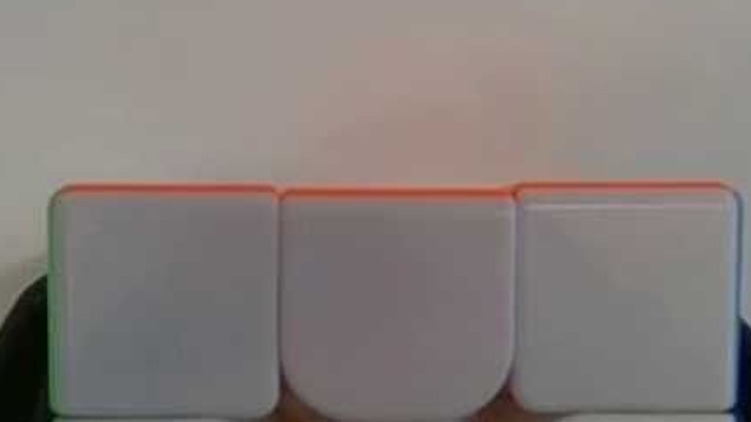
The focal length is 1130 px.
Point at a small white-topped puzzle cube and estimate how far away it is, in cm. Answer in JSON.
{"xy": [391, 251], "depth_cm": 9.9}
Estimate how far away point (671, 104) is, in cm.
15.5
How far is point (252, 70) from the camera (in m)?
0.152
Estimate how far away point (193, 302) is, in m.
0.100
